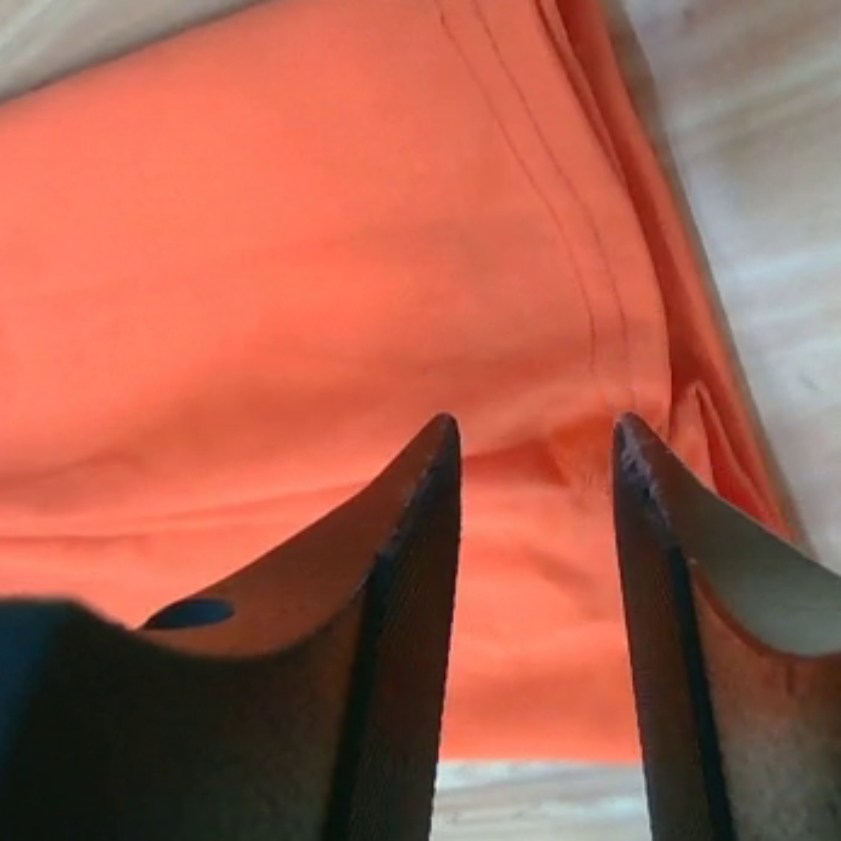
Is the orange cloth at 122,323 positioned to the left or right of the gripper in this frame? Left
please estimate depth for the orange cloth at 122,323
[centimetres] 22.8 cm
